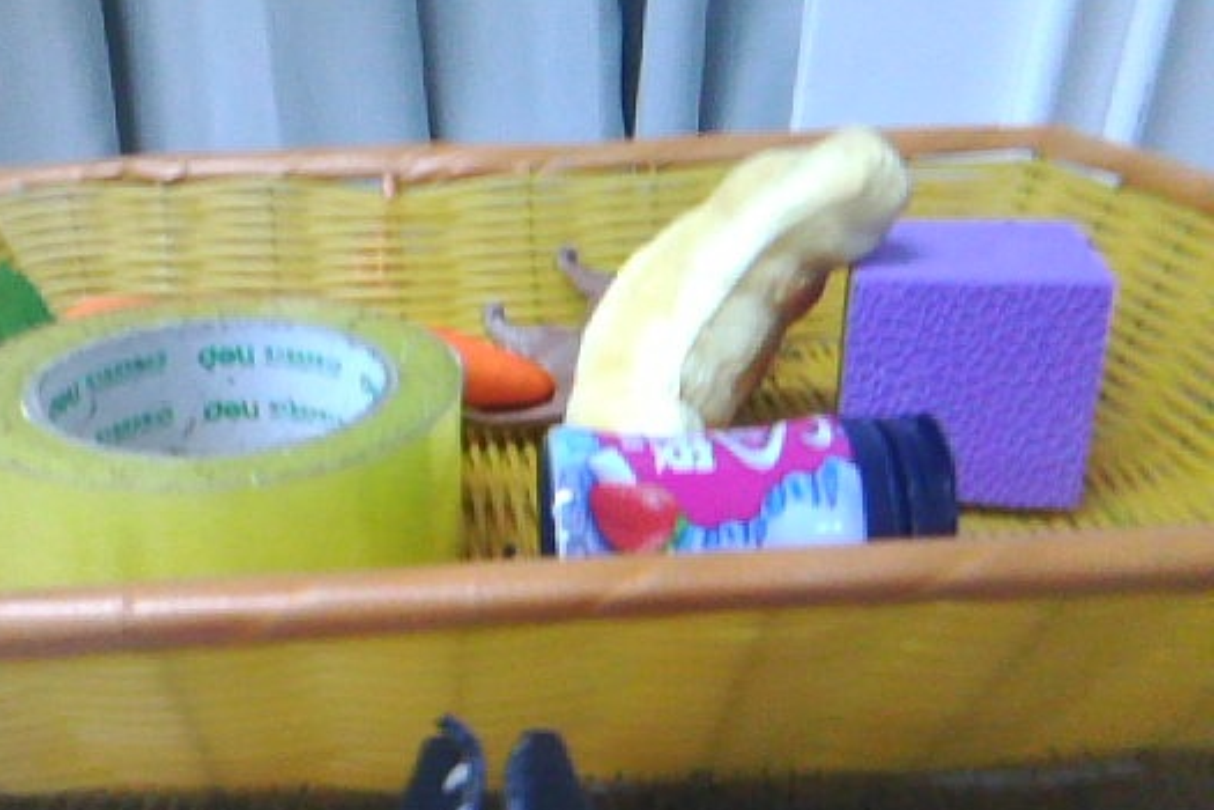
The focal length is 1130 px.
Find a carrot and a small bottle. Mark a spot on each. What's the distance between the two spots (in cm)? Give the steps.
Carrot: pixel (502, 380), depth: about 33.8 cm
Small bottle: pixel (822, 477), depth: about 21.9 cm
Difference in the image plane: about 6.8 cm
Depth difference = 33.8 - 21.9 = 11.9 cm
Straight-line distance = sqrt(difference in the image plane^2 + depth difference^2) = sqrt(6.8^2 + 11.9^2) = 13.7 cm
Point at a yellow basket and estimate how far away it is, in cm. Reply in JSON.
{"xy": [1025, 639], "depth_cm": 16.9}
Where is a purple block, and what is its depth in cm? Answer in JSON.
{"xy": [979, 320], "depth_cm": 27.8}
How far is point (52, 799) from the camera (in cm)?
21.7
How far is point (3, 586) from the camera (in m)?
0.227
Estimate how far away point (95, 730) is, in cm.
18.0
